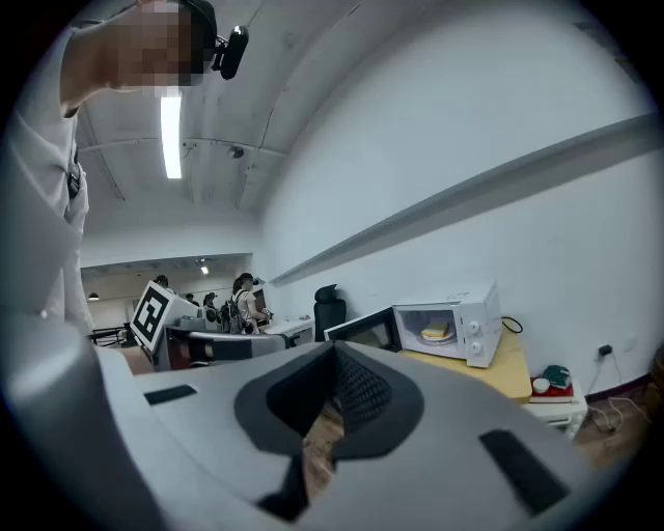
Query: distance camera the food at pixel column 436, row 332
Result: 2.1 feet
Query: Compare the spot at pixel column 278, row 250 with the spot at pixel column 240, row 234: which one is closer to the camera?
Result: The spot at pixel column 278, row 250
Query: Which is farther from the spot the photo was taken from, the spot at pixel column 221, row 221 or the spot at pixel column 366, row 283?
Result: The spot at pixel column 221, row 221
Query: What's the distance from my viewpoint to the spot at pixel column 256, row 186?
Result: 8.4 feet
